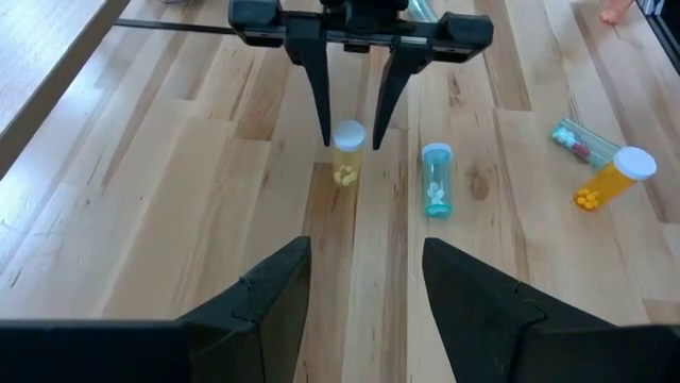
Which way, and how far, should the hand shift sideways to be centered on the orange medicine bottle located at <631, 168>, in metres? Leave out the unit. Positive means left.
-0.206
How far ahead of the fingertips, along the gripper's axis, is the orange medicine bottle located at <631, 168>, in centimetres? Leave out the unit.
15.1
